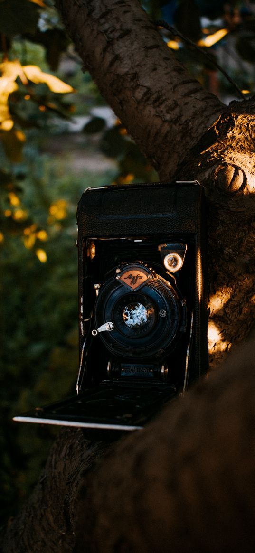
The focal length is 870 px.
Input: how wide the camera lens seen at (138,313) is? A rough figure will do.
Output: approx. 6 cm
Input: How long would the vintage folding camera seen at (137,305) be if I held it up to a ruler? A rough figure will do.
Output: approx. 18 cm
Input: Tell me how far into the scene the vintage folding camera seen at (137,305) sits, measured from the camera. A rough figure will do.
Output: approx. 62 cm
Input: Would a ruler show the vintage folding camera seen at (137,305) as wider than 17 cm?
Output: no
